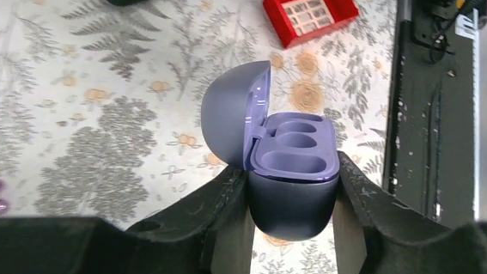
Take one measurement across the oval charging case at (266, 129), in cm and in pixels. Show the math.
Physical size ≈ 5.7 cm
Opposite edges: (230, 70), (325, 225)
Size in the image = √((325 - 230)² + (225 - 70)²) = 182 px
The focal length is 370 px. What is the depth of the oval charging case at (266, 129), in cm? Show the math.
Depth = focal length × physical size / size in the image = 370 × 5.7 / 182 = 11.6 cm
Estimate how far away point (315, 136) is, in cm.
12.8
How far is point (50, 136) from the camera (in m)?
0.334
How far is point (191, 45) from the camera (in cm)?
40.0
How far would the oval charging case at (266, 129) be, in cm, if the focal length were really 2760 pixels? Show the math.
Depth = focal length × physical size / size in the image = 2760 × 5.7 / 182 = 86.4 cm
